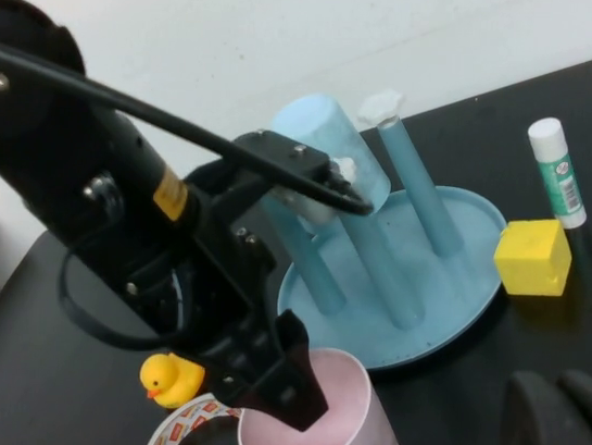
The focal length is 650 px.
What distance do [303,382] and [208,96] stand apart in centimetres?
40.7

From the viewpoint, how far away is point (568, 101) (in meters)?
0.499

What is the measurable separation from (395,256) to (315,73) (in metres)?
0.214

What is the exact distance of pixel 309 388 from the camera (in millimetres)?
295

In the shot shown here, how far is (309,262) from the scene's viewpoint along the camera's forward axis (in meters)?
0.423

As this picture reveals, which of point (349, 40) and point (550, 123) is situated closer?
point (550, 123)

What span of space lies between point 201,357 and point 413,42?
1.236ft

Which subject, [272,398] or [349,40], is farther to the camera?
[349,40]

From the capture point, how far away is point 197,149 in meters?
0.693

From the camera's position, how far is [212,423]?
0.420m

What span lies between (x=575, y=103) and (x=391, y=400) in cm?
26.9

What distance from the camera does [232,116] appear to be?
2.127 feet

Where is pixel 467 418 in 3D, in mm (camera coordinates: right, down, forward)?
(91, 104, 349)

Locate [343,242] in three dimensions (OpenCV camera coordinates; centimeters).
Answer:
(3.6, 1.5, 49.3)

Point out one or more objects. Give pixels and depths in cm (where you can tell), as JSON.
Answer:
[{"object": "light blue cup", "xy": [323, 141]}, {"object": "stand", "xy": [431, 295], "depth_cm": 41.8}]

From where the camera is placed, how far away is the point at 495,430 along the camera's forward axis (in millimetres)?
337

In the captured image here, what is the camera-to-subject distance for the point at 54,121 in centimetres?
20.9

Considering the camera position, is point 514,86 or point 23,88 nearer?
point 23,88
